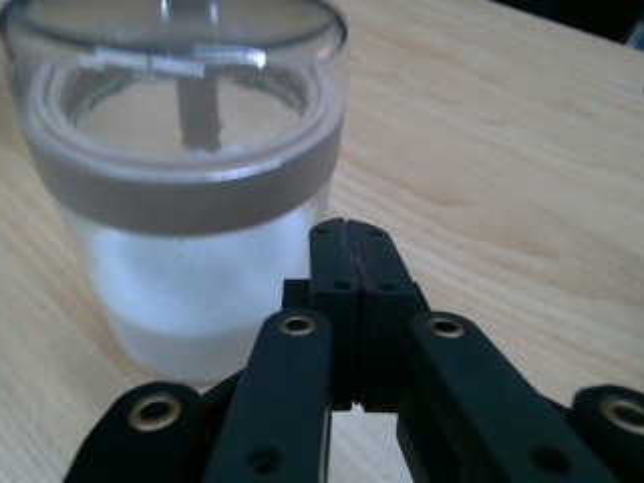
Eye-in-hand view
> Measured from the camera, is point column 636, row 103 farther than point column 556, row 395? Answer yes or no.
Yes
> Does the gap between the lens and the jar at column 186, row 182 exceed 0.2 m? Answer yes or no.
No
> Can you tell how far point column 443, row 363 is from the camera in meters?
0.06 m
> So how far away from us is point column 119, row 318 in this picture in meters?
0.13 m
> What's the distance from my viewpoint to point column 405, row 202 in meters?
0.23 m
